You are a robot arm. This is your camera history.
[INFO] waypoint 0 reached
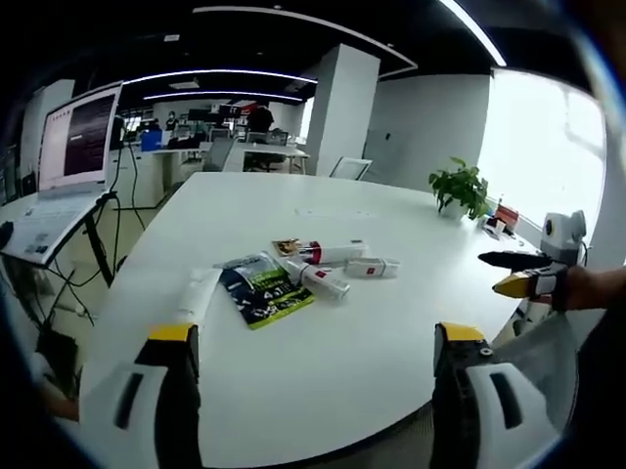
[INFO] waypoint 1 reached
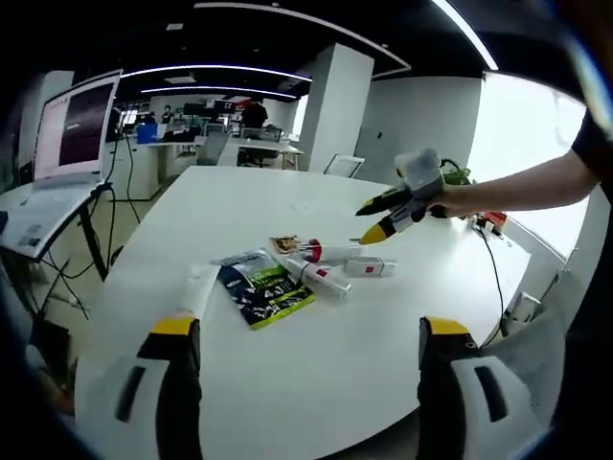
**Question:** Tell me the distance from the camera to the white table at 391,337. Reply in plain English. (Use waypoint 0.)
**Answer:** Looks like 27.1 centimeters.

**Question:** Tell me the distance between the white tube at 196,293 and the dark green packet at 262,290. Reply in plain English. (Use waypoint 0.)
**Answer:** About 10.9 centimeters, straight-line.

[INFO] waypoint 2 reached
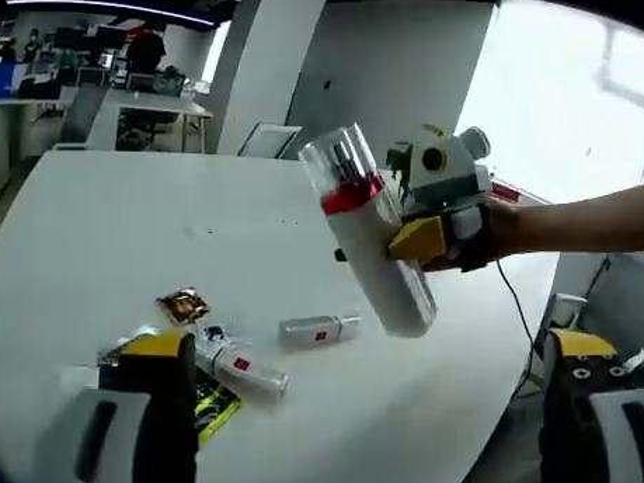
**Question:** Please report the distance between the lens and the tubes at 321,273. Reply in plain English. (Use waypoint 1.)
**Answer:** Approximately 33.2 centimeters.

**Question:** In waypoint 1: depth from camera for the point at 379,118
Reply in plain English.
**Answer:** The camera is 322.0 centimeters from the point at 379,118.

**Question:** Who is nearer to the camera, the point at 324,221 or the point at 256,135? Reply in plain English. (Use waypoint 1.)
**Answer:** It looks like the point at 324,221 is nearer.

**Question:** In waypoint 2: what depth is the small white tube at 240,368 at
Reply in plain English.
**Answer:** 29.7 centimeters, roughly.

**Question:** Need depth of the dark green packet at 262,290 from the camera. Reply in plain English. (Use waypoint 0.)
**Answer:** About 31.8 centimeters.

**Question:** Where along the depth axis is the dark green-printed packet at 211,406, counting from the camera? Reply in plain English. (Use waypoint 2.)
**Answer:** Around 26.6 centimeters.

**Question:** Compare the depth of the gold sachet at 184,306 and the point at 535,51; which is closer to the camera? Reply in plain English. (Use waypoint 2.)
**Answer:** I'd say the gold sachet at 184,306.

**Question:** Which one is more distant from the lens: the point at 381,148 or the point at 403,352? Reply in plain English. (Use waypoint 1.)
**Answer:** The point at 381,148 lies farther out.

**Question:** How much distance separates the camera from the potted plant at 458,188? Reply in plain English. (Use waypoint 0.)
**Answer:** Somewhere near 86.4 centimeters.

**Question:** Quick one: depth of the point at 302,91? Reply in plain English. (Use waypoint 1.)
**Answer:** Its depth is about 532.1 centimeters.

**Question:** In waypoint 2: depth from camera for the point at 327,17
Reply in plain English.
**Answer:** Somewhere near 323.8 centimeters.

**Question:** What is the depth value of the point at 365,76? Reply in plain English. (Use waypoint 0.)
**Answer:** Approximately 240.3 centimeters.

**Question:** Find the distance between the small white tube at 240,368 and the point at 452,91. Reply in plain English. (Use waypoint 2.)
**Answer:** Straight line: 281.3 centimeters.

